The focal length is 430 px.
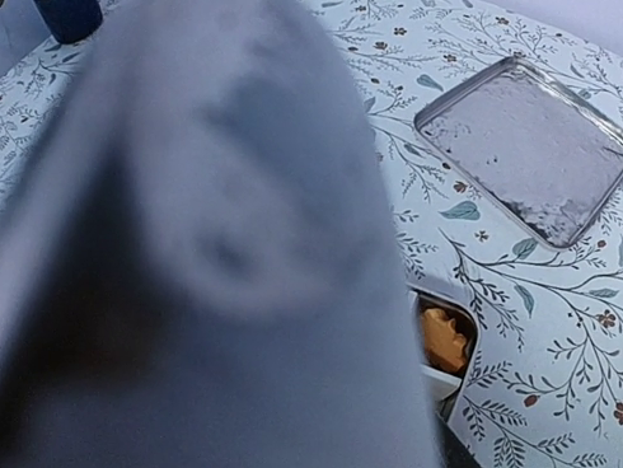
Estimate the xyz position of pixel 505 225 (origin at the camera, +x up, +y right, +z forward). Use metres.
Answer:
(0.005, 0.158, 0.330)

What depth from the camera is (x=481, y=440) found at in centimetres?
25.1

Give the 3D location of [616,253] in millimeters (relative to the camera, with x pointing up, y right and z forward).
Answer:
(-21, 258, 306)

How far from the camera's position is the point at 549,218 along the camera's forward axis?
326mm

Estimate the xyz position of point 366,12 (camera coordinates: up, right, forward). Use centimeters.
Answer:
(28.1, 6.9, 49.7)

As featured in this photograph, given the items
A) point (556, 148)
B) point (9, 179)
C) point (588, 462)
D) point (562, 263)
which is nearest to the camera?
point (588, 462)

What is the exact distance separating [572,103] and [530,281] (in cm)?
22.7

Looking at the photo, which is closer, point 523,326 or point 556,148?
point 523,326

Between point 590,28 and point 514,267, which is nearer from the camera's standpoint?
point 514,267

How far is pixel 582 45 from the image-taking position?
1.468ft

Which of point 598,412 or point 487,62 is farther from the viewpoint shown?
point 487,62

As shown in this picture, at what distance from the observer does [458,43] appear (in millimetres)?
453

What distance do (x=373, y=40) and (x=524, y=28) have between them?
207mm

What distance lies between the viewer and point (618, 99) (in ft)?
1.299

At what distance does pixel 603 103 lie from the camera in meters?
0.394

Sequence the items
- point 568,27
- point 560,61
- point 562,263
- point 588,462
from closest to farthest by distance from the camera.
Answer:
point 588,462 → point 562,263 → point 560,61 → point 568,27

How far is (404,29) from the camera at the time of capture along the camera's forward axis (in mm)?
472

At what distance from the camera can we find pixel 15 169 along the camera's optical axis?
41.1 cm

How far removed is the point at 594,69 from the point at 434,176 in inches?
11.32

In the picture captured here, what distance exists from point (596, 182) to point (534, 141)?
0.238 ft

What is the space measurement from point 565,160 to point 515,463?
27.1 centimetres

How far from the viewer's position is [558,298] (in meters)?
0.294

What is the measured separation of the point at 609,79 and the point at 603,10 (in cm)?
10.8
